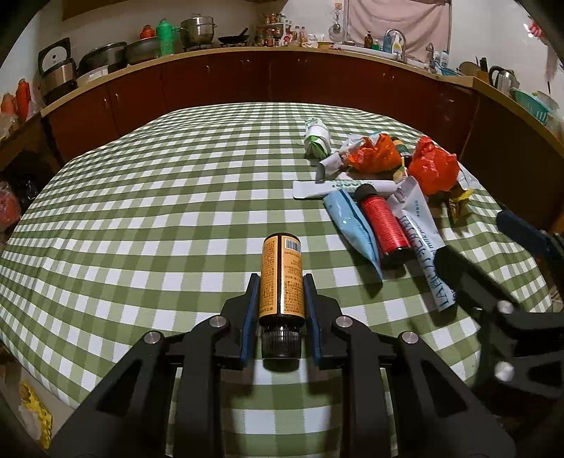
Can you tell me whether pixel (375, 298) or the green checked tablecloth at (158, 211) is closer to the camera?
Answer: Pixel (375, 298).
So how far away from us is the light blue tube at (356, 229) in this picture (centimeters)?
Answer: Approximately 14.9 cm.
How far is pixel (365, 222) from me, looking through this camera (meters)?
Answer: Approximately 0.152 m.
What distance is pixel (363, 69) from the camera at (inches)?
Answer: Approximately 48.2 in.
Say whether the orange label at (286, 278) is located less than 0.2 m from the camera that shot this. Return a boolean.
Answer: True
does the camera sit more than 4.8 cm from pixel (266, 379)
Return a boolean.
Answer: True
